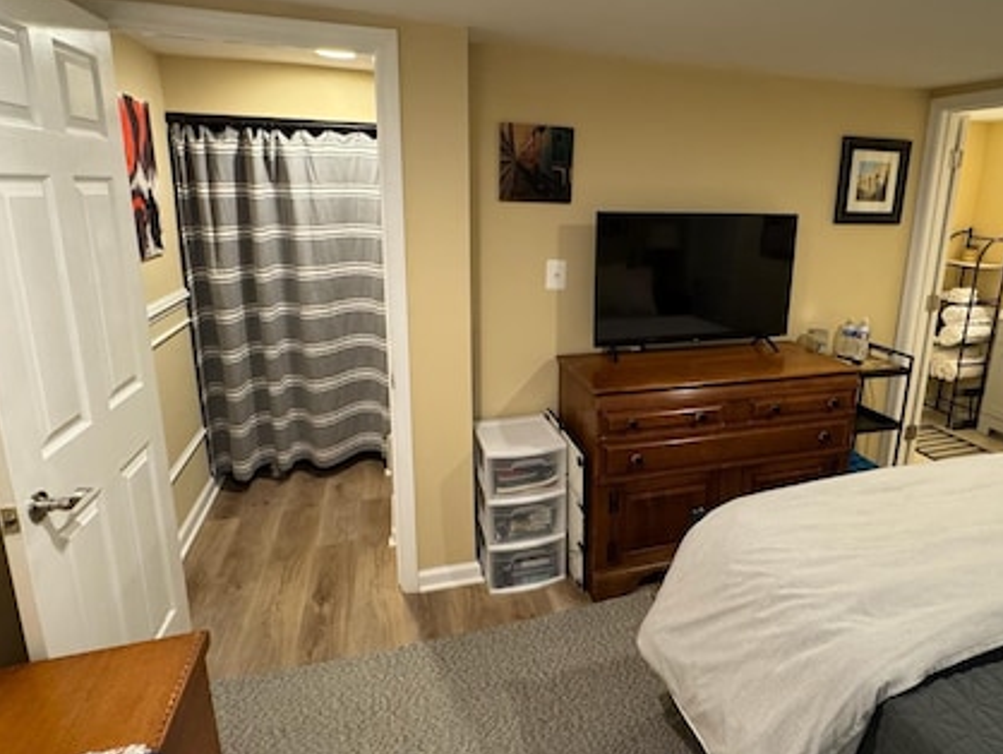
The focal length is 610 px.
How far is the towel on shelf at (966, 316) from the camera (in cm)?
420.7
